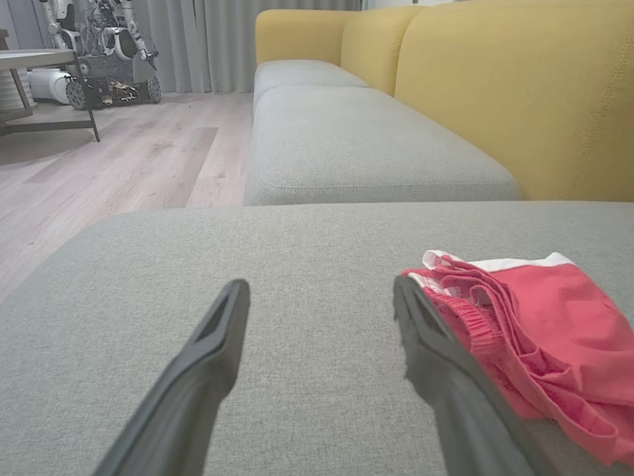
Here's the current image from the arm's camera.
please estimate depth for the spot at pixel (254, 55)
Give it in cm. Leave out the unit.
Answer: 353.0
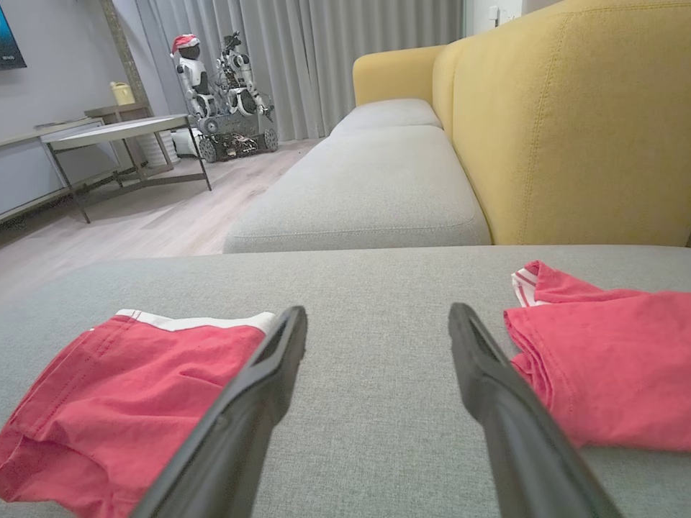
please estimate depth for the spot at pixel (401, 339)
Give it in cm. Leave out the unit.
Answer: 32.3
